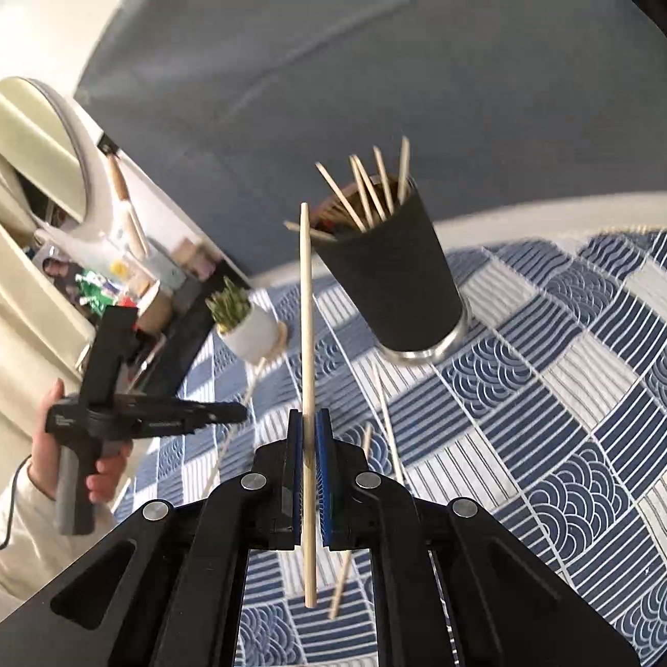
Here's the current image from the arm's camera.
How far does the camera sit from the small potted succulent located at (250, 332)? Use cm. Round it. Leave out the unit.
43
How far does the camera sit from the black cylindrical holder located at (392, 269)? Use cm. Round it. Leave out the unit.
24
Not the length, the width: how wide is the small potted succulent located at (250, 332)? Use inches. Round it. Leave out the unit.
3
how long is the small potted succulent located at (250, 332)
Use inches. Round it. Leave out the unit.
5
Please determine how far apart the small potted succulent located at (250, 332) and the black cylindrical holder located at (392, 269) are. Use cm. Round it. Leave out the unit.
24
